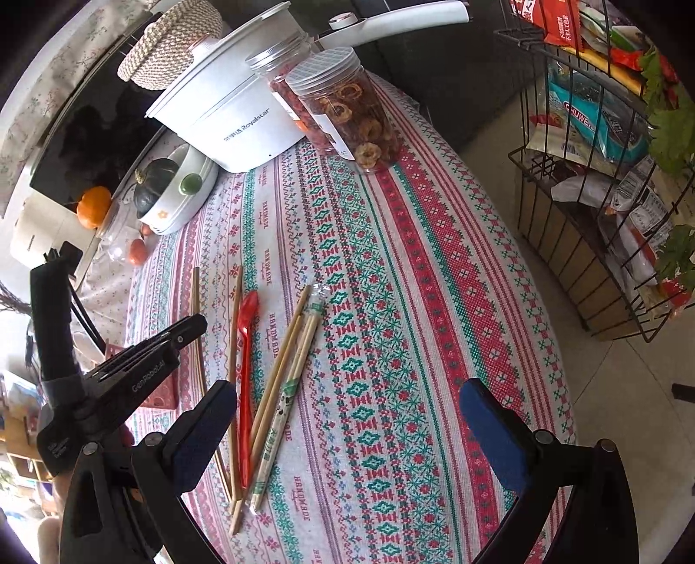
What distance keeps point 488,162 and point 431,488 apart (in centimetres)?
63.0

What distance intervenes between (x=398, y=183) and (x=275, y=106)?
0.538ft

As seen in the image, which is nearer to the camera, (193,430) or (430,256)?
(193,430)

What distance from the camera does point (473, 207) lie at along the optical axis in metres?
0.18

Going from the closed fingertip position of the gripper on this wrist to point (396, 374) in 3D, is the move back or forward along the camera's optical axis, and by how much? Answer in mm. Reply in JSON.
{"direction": "forward", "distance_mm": 41}

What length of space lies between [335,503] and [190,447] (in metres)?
0.14

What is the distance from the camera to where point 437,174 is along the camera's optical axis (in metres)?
0.20

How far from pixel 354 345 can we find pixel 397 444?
0.249 feet

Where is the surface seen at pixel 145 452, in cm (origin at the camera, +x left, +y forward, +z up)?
(6.1, 5.3, -4.4)

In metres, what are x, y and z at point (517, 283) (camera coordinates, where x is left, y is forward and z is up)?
(-0.111, 0.152, 0.014)

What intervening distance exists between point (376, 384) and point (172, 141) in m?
0.65

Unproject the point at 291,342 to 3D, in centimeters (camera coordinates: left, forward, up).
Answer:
(4.7, 21.0, -3.0)

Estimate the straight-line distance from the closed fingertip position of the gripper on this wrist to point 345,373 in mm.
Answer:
59

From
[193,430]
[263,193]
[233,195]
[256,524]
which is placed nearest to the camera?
[193,430]

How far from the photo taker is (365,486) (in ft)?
0.50

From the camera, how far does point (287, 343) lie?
0.692 feet

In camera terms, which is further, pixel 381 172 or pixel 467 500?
pixel 381 172

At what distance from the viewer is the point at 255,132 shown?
0.801 feet

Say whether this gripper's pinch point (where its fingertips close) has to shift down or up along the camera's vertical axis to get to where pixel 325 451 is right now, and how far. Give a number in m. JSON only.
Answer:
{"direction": "down", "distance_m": 0.070}

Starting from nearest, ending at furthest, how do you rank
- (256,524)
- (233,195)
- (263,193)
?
1. (256,524)
2. (263,193)
3. (233,195)

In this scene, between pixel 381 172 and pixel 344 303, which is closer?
pixel 344 303

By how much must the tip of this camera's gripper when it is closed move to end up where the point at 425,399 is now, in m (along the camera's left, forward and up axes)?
(-0.047, 0.028, -0.023)

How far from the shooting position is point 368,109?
0.17 meters

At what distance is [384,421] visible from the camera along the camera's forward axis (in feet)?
0.54

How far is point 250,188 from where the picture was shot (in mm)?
307

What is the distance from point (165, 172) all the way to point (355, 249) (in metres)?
0.34

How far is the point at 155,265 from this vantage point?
378 millimetres
